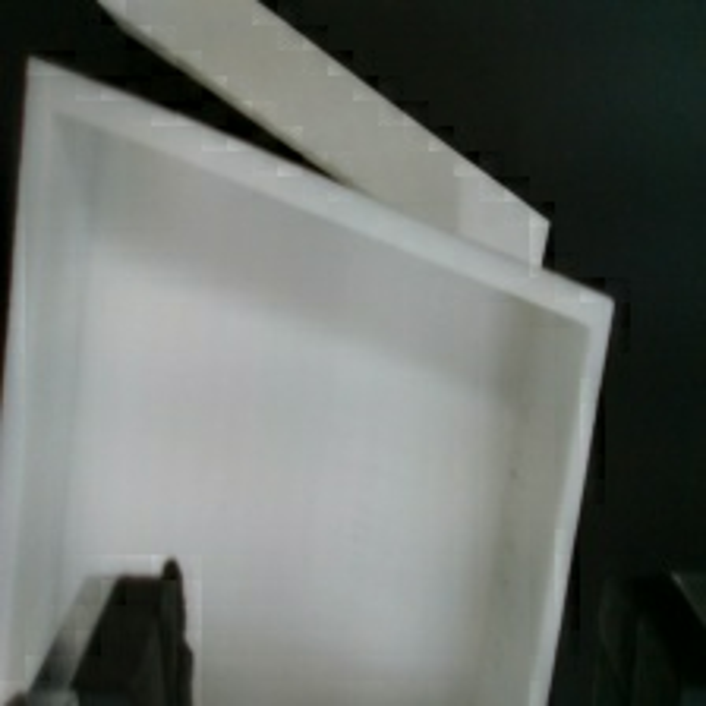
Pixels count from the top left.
The surface at (568, 111) sits 23 cm from the camera.
Measured from the camera, the surface at (647, 505) is 25 cm away.
Measured from the camera, the closer of the surface at (483, 39) and the surface at (307, 140) is the surface at (307, 140).
In the real scene, the surface at (685, 304) and the surface at (647, 505) are separated by 6 cm, point to point.
The surface at (638, 219) lies at roughly 23 cm from the camera.
The surface at (578, 159) lies at a distance from the surface at (307, 140) of about 13 cm.
